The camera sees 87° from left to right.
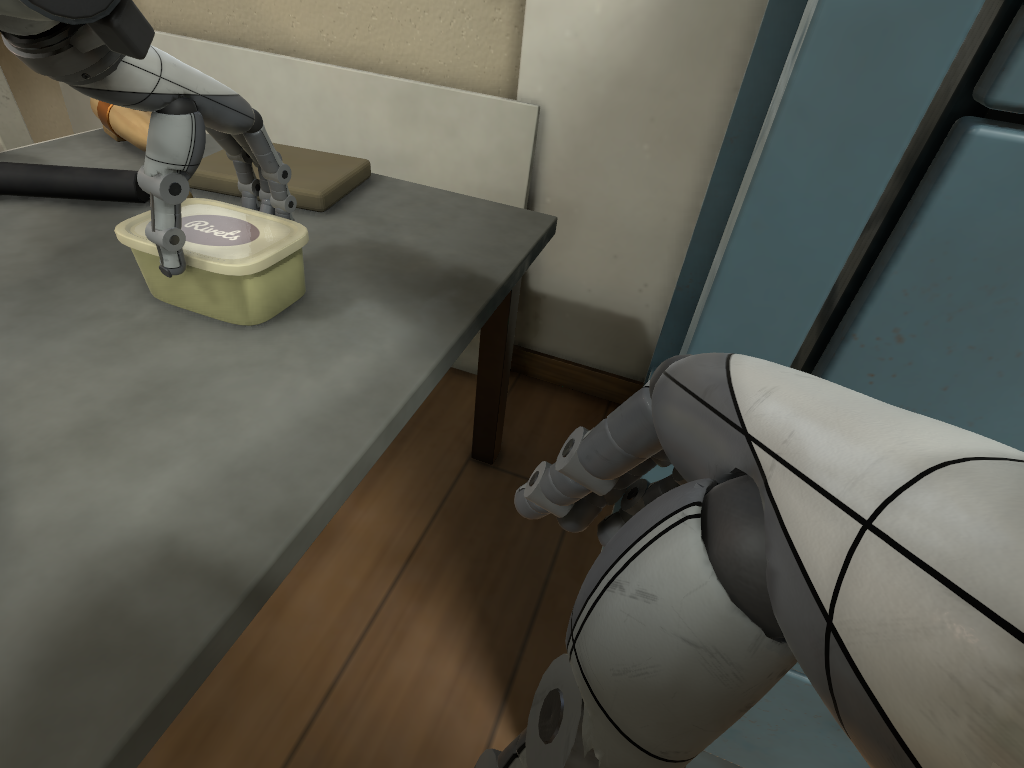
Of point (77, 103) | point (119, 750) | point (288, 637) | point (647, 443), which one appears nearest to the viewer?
point (647, 443)

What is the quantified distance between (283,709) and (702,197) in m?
0.867

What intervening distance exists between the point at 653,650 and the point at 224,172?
721 millimetres

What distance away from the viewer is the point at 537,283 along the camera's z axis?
0.997 metres

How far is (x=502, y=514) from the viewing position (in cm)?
84.2

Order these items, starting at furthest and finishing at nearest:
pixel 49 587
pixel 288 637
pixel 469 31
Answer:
pixel 469 31
pixel 288 637
pixel 49 587

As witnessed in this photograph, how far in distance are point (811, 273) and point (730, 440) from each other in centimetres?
13.6

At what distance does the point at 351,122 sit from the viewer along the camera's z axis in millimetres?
923

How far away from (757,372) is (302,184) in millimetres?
646

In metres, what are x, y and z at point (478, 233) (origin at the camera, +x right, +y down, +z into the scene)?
(-0.039, -0.176, 0.635)

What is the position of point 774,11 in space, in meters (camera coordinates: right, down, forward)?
(0.295, -0.419, 0.610)

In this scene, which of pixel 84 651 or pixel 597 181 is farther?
pixel 597 181

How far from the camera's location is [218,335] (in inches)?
17.21

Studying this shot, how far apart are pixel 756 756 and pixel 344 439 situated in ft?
1.260

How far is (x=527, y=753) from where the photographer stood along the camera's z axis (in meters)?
0.104

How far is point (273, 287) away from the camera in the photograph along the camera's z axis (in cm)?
44.7

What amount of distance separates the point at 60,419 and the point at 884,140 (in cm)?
45.8

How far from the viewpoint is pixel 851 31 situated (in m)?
0.155

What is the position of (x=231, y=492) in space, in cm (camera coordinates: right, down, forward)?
(-16.6, 6.4, 32.2)

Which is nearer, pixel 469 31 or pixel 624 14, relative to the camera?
pixel 624 14

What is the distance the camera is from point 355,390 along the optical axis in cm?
40.2

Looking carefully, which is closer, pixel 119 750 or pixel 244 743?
pixel 119 750

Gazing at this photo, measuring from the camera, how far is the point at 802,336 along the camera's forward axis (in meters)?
0.210
